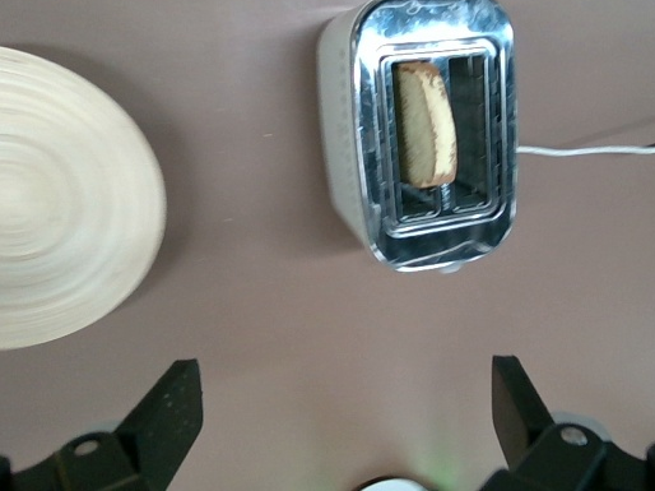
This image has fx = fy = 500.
Operator: Would turning the camera left reduce the error in centring the plate @ 66,188?
Robot: yes
Operator: To tow the toaster @ 458,31 closer to the centre of the photo, which side of it should the rope be tied to, left or right?
Robot: left
Operator: If this photo were mirrored left to right, would the toaster @ 458,31 end up on the right half?
Robot: no
